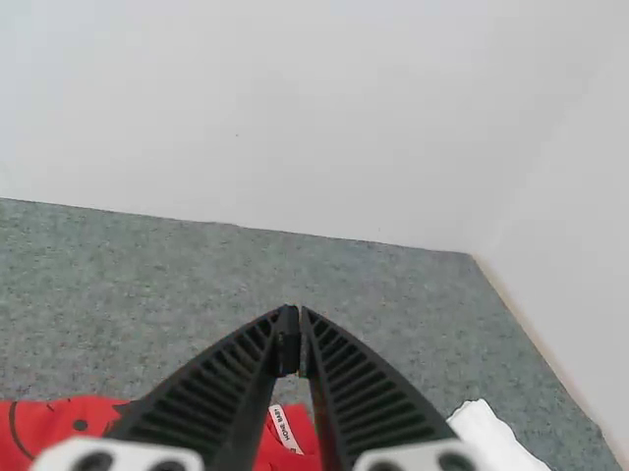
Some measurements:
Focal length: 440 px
the spot at pixel (433, 433) camera range:
8.2 cm.
the spot at pixel (361, 96) camera range:
50.2 cm.
depth to the spot at pixel (146, 227):
52.9 cm.
camera depth of the spot at pixel (424, 42):
47.7 cm.
farther from lens, the spot at pixel (135, 225) or the spot at pixel (102, 297):
The spot at pixel (135, 225).
the spot at pixel (231, 327) z distance from camera:
44.4 cm.
dist the spot at pixel (433, 433) to the spot at pixel (231, 327):
38.3 cm.
